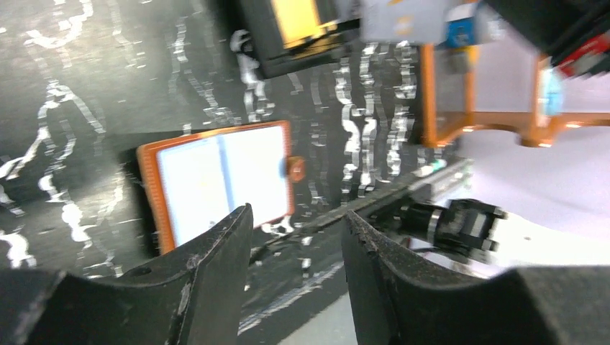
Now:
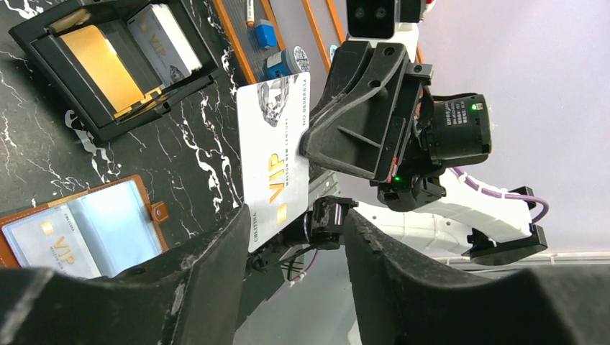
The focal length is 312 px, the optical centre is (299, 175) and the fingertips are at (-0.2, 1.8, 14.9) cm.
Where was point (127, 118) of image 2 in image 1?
[297, 56]
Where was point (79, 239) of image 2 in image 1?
[220, 181]
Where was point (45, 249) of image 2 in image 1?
[189, 184]
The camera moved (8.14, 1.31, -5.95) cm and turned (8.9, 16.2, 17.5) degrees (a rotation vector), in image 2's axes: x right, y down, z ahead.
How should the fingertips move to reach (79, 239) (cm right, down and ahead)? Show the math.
In image 1: (220, 181)
Lens distortion: small
Corrected for the turn = (220, 181) rotated by (-8.9, -16.2, -17.5) degrees = (129, 275)
Shift in x = 129 - 79 = 50 px
Pixels from centre = 129 - 299 = -170 px
Depth = (focal length · move right - pixels from centre · move ahead) / shift = (312 · 8.14 - (-170) · (-5.95)) / 50 = (2539.68 - 1011.5) / 50 = 1528.18 / 50 = 30.6 cm
Right of the camera ≈ -21.9 cm
Down from the camera ≈ 6.4 cm
From the fingertips = (right, down, depth) - fingertips = (-21.9, 6.4, 30.6) - (-0.2, 1.8, 14.9) = (-21.7, 4.6, 15.7) cm
Between the fingers? no
